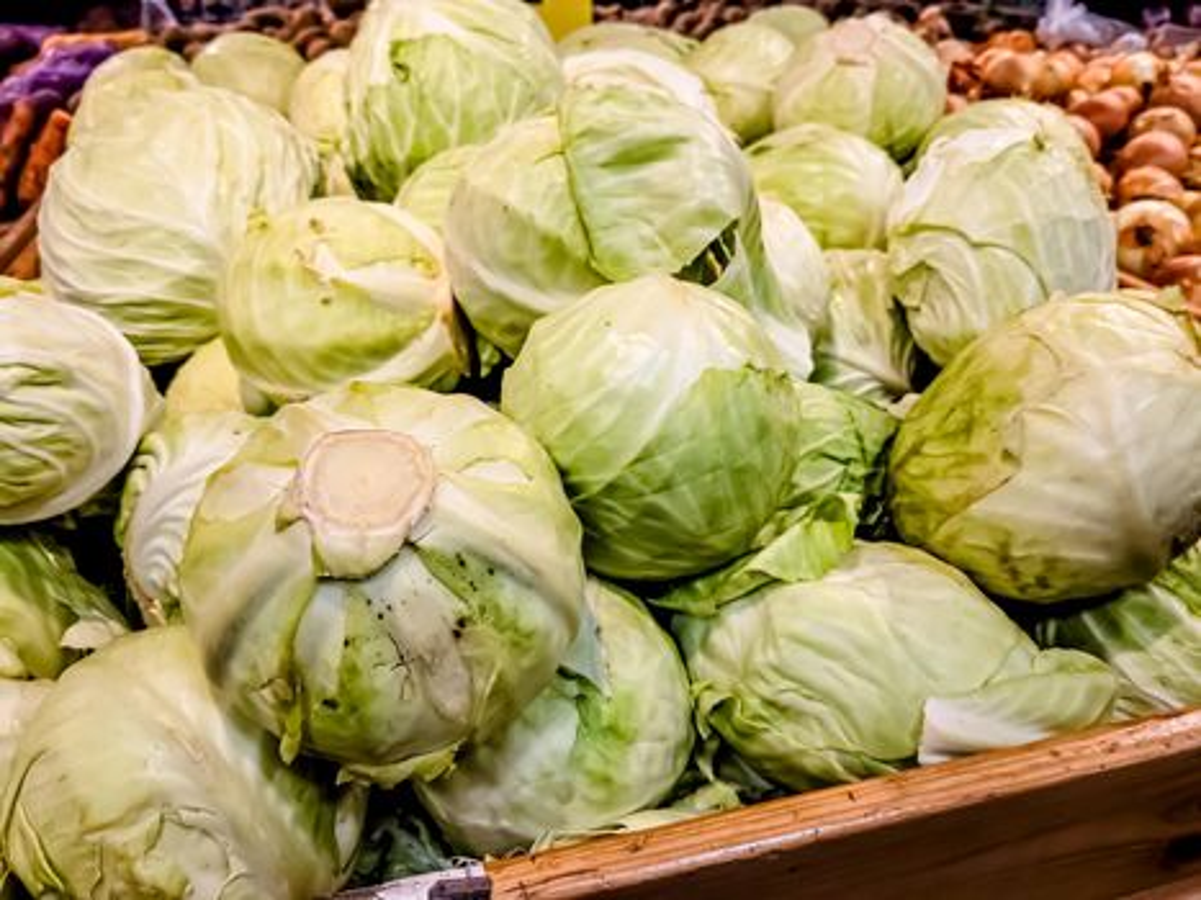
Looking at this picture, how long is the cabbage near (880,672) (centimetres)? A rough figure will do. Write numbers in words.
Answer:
Twenty-two centimetres.
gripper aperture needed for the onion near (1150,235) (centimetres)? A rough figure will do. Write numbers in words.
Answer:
Seven centimetres.
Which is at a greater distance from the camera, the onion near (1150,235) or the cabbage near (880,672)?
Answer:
The onion.
